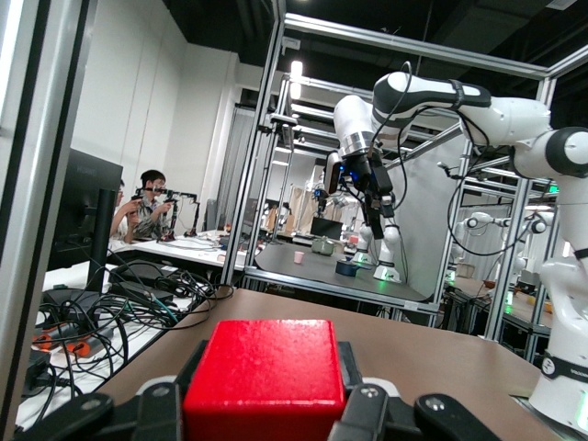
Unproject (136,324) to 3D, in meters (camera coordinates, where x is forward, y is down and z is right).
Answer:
(0.935, 0.265, -0.424)

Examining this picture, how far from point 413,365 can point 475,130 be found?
2.201 ft

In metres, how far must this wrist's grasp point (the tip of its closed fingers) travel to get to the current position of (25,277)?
0.28

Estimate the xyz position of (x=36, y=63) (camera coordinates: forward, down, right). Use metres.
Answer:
(0.306, -0.139, -0.226)

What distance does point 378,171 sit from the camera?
32.27 inches

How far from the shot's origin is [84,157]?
97.2cm

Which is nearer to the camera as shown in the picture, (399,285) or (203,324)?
(203,324)

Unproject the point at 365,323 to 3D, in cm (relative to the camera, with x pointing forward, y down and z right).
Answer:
(139.6, 39.0, 26.7)

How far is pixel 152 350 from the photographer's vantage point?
80.1cm

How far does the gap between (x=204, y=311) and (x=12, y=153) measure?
2.997ft

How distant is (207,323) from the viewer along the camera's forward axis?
104.3cm

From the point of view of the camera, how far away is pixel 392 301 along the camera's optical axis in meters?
2.17

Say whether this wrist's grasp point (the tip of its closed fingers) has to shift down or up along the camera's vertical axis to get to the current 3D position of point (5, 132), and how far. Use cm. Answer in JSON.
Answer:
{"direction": "up", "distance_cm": 14.0}

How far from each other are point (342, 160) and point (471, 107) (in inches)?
12.32

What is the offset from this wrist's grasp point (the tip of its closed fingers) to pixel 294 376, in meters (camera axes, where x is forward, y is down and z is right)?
(-0.048, -0.012, 0.009)

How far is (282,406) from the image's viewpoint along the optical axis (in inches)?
4.14

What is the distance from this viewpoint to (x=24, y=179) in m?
0.30

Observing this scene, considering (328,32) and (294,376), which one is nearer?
(294,376)

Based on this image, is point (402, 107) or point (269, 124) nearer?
point (402, 107)

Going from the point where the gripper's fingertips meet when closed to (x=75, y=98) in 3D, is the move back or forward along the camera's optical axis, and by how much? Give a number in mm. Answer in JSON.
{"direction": "forward", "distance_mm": 171}

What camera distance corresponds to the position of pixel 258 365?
121 mm

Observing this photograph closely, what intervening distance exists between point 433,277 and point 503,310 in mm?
784

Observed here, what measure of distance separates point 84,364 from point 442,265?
2.01 metres

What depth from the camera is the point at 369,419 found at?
9.8cm

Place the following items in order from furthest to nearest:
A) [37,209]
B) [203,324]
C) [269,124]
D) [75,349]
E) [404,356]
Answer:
[269,124], [404,356], [203,324], [75,349], [37,209]

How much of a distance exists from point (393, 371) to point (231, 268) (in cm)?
81.0

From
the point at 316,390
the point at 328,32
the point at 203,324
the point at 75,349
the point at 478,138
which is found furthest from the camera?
the point at 328,32
